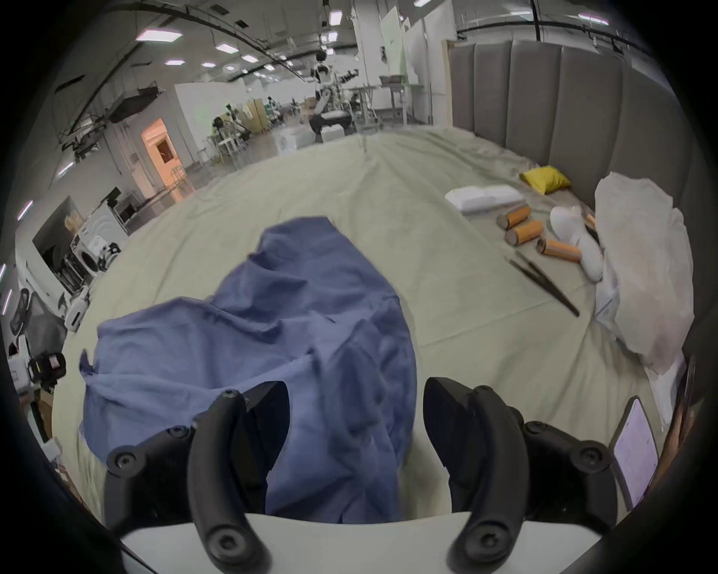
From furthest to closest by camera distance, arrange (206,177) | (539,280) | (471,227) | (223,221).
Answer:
(206,177), (223,221), (471,227), (539,280)

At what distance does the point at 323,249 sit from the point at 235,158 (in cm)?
510.0

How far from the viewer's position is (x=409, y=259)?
0.23 metres

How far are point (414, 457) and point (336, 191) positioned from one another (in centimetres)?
38.5

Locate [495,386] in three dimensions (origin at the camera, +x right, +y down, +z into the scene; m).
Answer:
(0.106, 0.078, 0.132)

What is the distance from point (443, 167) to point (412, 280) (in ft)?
0.98

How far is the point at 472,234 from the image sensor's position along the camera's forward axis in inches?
9.28

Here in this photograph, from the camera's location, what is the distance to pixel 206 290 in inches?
9.86

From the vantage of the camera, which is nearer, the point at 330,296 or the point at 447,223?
the point at 330,296

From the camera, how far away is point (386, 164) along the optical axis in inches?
15.86

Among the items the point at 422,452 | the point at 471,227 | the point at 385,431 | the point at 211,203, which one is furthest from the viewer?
the point at 211,203

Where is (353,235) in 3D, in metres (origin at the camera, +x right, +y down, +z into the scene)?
(-0.007, -0.065, 0.264)

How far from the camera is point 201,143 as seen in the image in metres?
4.06

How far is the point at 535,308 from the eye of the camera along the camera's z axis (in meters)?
0.16

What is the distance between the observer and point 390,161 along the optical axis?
0.41 m

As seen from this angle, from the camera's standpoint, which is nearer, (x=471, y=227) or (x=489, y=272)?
(x=489, y=272)

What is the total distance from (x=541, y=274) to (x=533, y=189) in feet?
0.77

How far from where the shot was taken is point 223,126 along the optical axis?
12.316 ft

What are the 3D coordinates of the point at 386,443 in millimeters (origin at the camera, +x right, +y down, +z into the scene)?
(21, 119, 133)

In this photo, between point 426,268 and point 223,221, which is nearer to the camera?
point 426,268

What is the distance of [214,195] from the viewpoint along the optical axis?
1.707ft

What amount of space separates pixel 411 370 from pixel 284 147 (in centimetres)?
406.5

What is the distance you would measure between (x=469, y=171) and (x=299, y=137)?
429.4 cm
